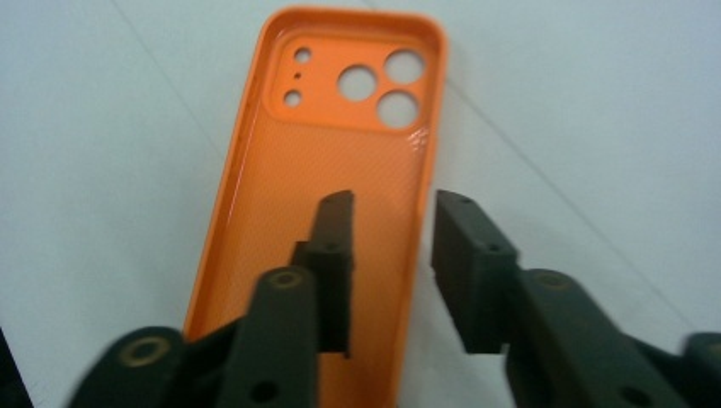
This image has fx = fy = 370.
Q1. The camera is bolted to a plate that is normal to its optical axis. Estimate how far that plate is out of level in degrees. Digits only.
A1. 15

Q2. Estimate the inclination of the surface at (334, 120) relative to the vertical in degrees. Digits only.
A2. 90

